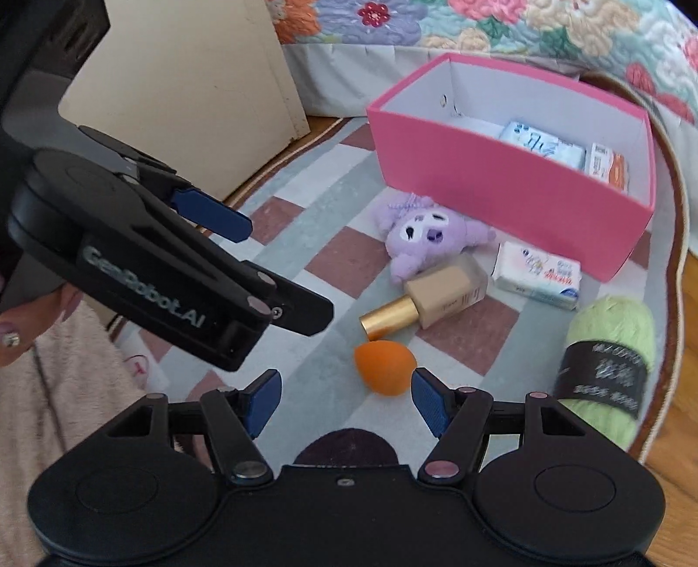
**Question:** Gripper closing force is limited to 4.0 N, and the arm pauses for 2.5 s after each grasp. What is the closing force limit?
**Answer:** 4.0 N

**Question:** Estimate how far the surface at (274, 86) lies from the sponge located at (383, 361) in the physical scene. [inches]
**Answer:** 14.7 in

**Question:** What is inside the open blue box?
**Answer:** The open box is pink, not blue, and it holds small packages.

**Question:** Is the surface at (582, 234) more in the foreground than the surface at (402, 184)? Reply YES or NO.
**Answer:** YES

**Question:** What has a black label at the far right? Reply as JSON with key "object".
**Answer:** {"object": "light green ball of yarn"}

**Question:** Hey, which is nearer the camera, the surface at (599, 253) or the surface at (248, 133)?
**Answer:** the surface at (599, 253)

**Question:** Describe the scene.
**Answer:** Several small items, including a purple plush toy, a bottle with a gold cap, an orange sponge-like object and green yarn, lie on a checked rug. A pink open box with small packages inside sits behind them, next to a floral quilt. Black gripper parts with blue pads are in the foreground.

